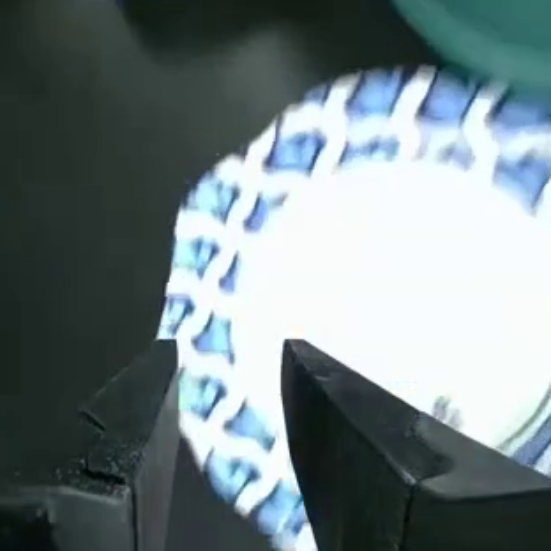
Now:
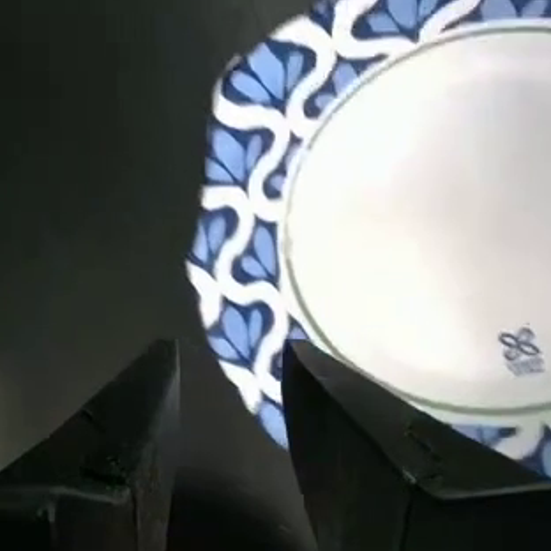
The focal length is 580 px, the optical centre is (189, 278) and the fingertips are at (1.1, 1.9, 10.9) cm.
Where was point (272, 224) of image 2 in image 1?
[224, 315]
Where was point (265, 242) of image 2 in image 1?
[219, 331]
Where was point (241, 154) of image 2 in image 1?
[194, 257]
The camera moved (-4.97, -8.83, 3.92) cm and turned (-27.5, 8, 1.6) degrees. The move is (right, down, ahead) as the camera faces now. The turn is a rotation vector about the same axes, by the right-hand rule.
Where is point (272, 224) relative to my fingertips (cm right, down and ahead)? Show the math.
Match in image 1: (224, 315)
Lens distortion: small
With the camera's turn undone = (224, 315) rotated by (27.5, -8, -1.6) degrees = (138, 21)
Parallax in y = 21 - 224 = -203 px
Pixels from centre = 21 - 278 = -257 px
Depth = (focal length × move down - pixels from centre × move ahead) / parallax = (580 × (-8.83) - (-257) × 3.92) / (-203) = (-5121.4 - (-1007.44)) / (-203) = -4113.96 / (-203) = 20.3 cm
Right of the camera = (x - centre x) × depth / focal length = (272 - 189) × 20.3 / 580 = 2.9 cm
Down from the camera = (y - centre y) × depth / focal length = (224 - 278) × 20.3 / 580 = -1.9 cm
Offset = (right, down, depth) - fingertips = (2.9, -1.9, 20.3) - (1.1, 1.9, 10.9) = (1.8, -3.8, 9.4) cm
Would closing now pinch that exact spot? no
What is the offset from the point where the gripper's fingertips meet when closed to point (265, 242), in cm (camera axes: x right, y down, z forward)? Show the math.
Match in image 1: (219, 331)
Lens distortion: small
With the camera's turn undone = (219, 331) rotated by (27.5, -8, -1.6) degrees = (133, 40)
Parallax in y = 40 - 242 = -202 px
Pixels from centre = 40 - 278 = -238 px
Depth = (focal length × move down - pixels from centre × move ahead) / parallax = (580 × (-8.83) - (-238) × 3.92) / (-202) = (-5121.4 - (-932.96)) / (-202) = -4188.44 / (-202) = 20.7 cm
Right of the camera = (x - centre x) × depth / focal length = (265 - 189) × 20.7 / 580 = 2.7 cm
Down from the camera = (y - centre y) × depth / focal length = (242 - 278) × 20.7 / 580 = -1.3 cm
Offset = (right, down, depth) - fingertips = (2.7, -1.3, 20.7) - (1.1, 1.9, 10.9) = (1.6, -3.2, 9.8) cm
Would closing now pinch that exact spot? no
